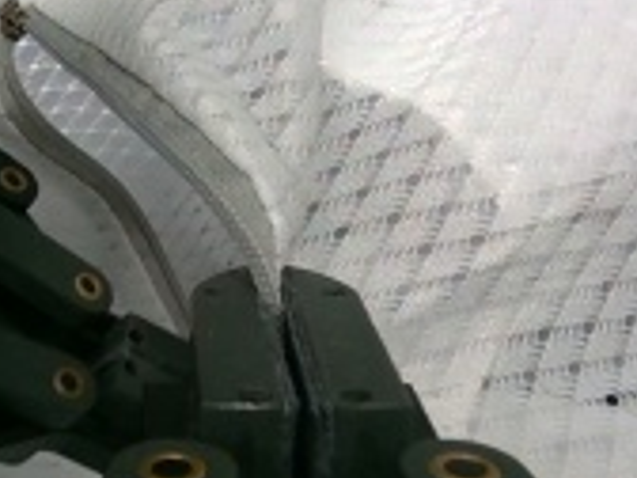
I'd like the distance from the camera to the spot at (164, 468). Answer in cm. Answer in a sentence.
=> The spot at (164, 468) has a depth from the camera of 8.8 cm.
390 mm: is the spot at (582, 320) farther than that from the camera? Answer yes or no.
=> No
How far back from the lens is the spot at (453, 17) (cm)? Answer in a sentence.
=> The camera sees the spot at (453, 17) at a depth of 21.7 cm.
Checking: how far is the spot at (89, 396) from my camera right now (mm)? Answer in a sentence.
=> Measured from the camera, the spot at (89, 396) is 118 mm away.
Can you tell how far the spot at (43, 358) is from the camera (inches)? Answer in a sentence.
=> The spot at (43, 358) appears at a camera distance of 3.9 in.
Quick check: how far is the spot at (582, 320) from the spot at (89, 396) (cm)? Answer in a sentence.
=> The Euclidean distance from the spot at (582, 320) to the spot at (89, 396) measures 12.7 cm.
